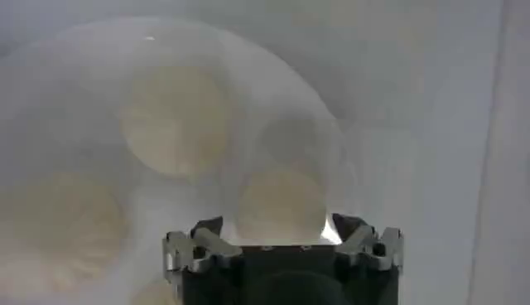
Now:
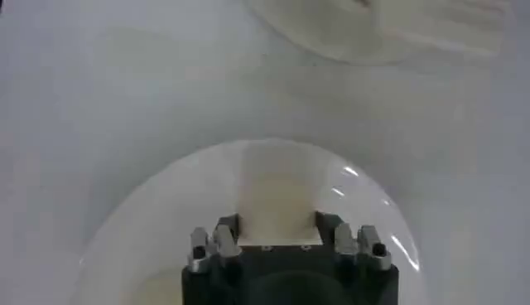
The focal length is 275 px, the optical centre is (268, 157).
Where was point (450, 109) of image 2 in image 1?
[393, 32]
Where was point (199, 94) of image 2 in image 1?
out of view
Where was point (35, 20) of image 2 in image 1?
out of view
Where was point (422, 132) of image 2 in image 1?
[363, 51]
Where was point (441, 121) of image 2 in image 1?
[383, 42]
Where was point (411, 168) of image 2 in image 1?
[349, 88]
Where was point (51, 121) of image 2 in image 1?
out of view
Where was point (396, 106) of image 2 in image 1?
[337, 19]
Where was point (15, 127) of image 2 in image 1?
out of view
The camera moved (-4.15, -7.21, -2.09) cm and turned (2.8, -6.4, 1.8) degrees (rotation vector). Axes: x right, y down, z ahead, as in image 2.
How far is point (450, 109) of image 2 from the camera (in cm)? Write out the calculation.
Match in image 1: (393, 32)
Lens distortion: small
Corrected for the turn = (393, 32) rotated by (-2.8, 6.4, -1.8) degrees = (425, 37)
Shift in y = 37 - 109 = -72 px
Pixels from centre = 37 - 157 = -120 px
Depth = (focal length * move down - pixels from centre * move ahead) / shift = (275 * (-7.21) - (-120) * (-2.09)) / (-72) = (-1982.75 - 250.8) / (-72) = -2233.55 / (-72) = 31.0 cm
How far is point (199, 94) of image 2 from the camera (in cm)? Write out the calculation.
Match in image 1: out of view, so can't triangulate
Depth by eye ~ 24.6 cm
